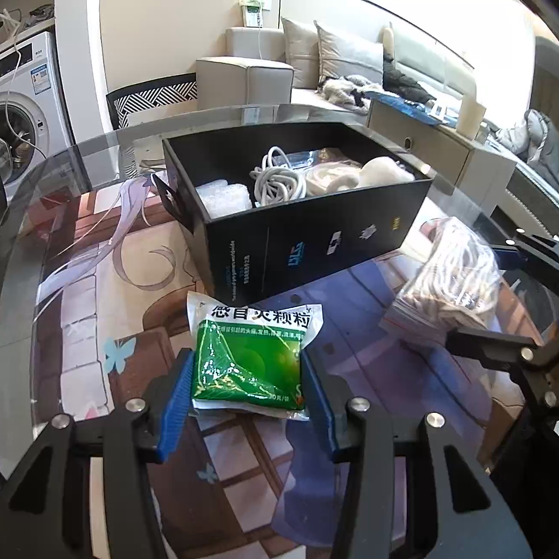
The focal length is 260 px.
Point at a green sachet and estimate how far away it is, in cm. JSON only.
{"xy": [247, 365], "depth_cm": 11.5}
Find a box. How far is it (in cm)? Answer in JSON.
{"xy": [259, 253], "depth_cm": 13.7}
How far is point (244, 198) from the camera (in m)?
0.162
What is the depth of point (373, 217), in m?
0.157
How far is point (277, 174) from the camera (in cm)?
16.4
